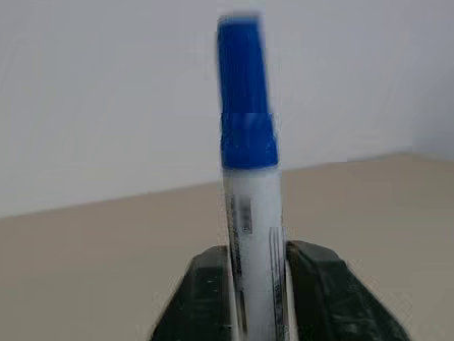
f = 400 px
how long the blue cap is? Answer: 3.0 cm
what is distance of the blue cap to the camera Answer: 8.4 cm
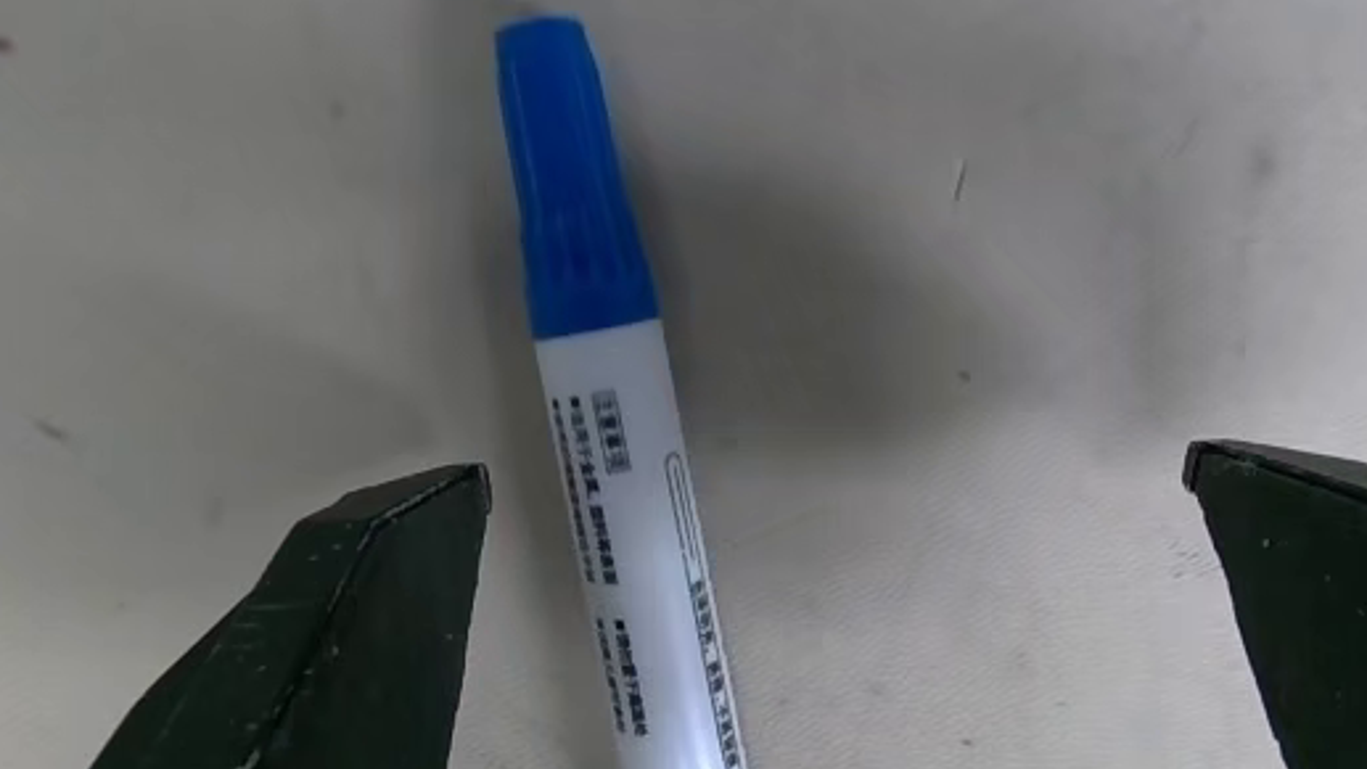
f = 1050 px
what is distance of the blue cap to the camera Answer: 10.5 cm
